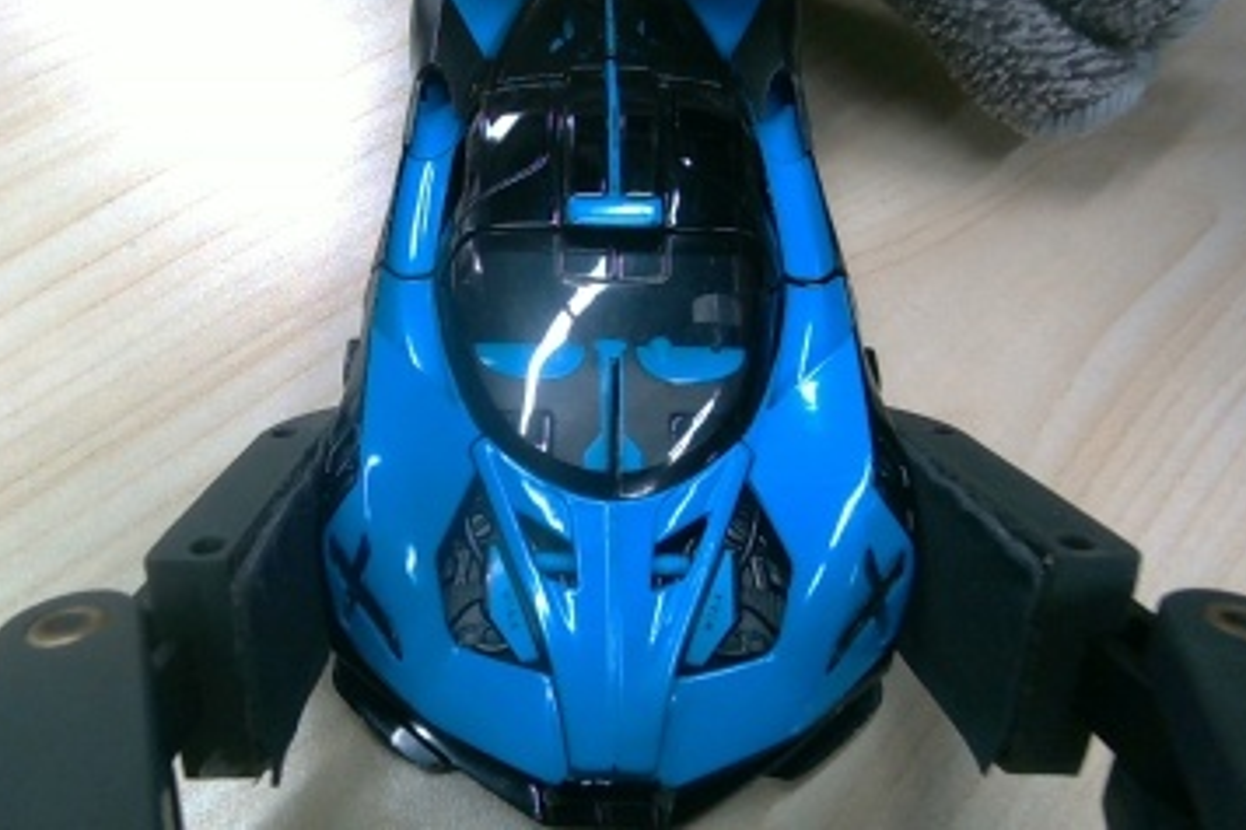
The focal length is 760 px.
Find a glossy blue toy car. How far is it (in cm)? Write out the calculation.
Position in the image: (617, 562)
Edge pixels: (344, 406), (876, 406)
Span in the image = 876 - 344 = 532 px
Real span ~ 5.7 cm
Distance = focal length * real span / span in the image = 760 * 5.7 / 532 = 8.1 cm
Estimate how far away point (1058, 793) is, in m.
0.082
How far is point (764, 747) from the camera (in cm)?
7.2
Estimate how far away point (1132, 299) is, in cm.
12.9
